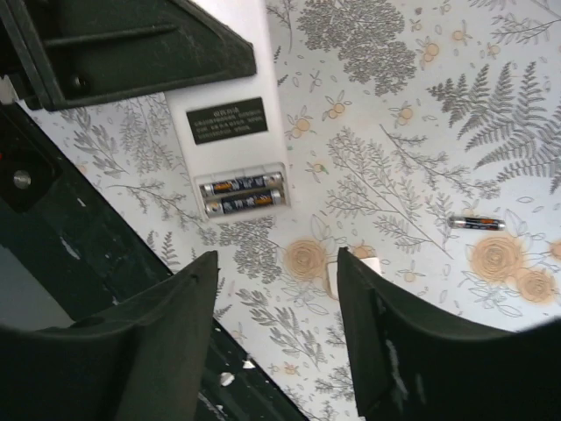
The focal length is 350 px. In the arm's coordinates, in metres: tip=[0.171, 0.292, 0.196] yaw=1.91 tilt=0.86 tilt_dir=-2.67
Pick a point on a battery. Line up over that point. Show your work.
Battery: pixel (267, 180)
Spot straight below the gripper: (309, 231)
Error right in the picture ≈ -0.011 m
Error up in the picture ≈ 0.037 m
Picture right, in the arm's axes = (cos(yaw), sin(yaw)) = (cos(1.91), sin(1.91)) = (-0.333, 0.943)
Picture up, in the arm's axes = (-sin(yaw), cos(yaw)) = (-0.943, -0.333)
Move = error right × picture right + error up × picture up = -0.011 × (-0.333, 0.943) + 0.037 × (-0.943, -0.333) = (-0.031, -0.023) m
New position = tip + move = (0.171, 0.292) + (-0.031, -0.023) = (0.140, 0.269) m
Length of the move = √((-0.031)² + (-0.023)²) = 0.039 m
Lined up to begin with (within 0.02 m)? 0.039 ≥ 0.02, so no
